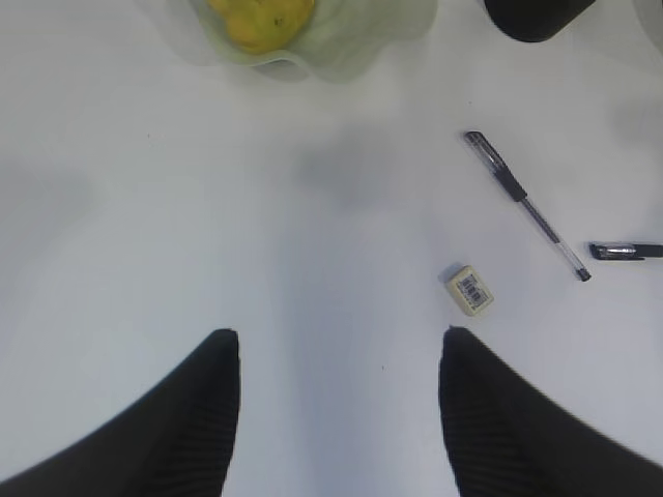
distance from camera to pixel column 114, row 301, in m? A rough figure will do. Reply in plain English.
=> Looks like 0.33 m.
I'd like the distance from the camera to pixel column 301, row 163. (Unit: m) A rough figure will do. Reply in plain English.
=> 0.37 m or so.
How far does pixel column 222, row 134 lie from the point of view of this shot, in m? A rough figure will do. Reply in plain English.
=> Pixel column 222, row 134 sits about 0.37 m away.
what is distance of pixel column 83, row 444 to the camera
(Unit: m) A rough figure will do. Reply in plain English.
=> 0.07 m, roughly.
How far into the scene is pixel column 403, row 96, counting from the camera, in m? A rough figure will do. Reply in plain English.
=> Roughly 0.40 m.
What is the distance between the camera and pixel column 542, row 324, in m? A rough figure will do. Reply in plain English.
=> 0.40 m or so.
Estimate the camera's range to pixel column 80, row 410. (Unit: m) A rough figure will do. Reply in plain English.
=> The depth is 0.32 m.
